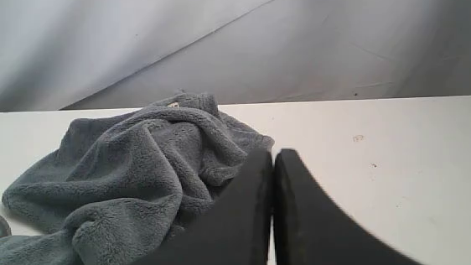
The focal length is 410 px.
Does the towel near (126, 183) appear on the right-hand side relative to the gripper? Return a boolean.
false
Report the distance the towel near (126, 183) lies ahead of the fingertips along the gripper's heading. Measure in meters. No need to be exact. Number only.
0.26
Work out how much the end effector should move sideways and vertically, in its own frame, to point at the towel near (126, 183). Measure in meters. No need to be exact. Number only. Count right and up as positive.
-0.14, -0.16
